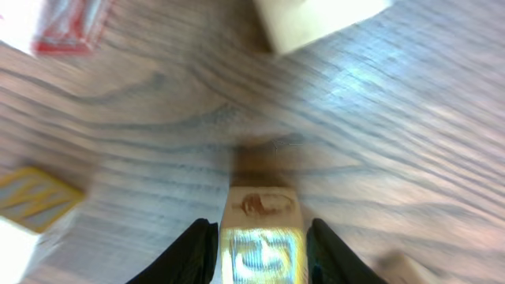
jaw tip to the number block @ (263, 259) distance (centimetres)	1.1
